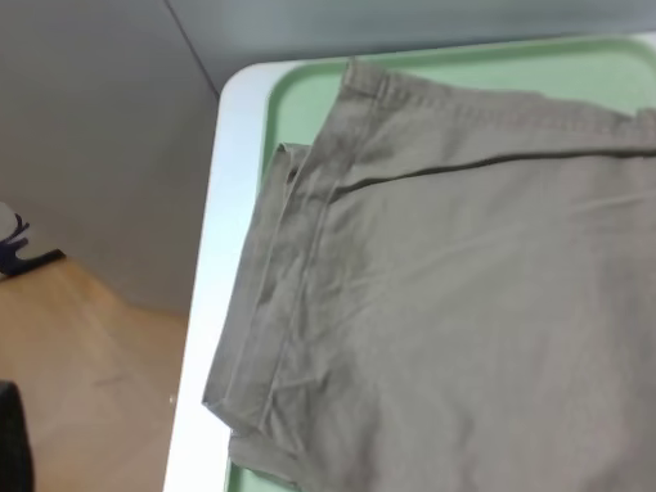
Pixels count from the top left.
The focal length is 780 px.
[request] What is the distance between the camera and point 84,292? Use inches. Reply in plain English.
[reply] I'd say 54.3 inches.
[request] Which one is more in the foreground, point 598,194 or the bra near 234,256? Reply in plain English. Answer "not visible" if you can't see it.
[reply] not visible
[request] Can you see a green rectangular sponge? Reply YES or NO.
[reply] NO
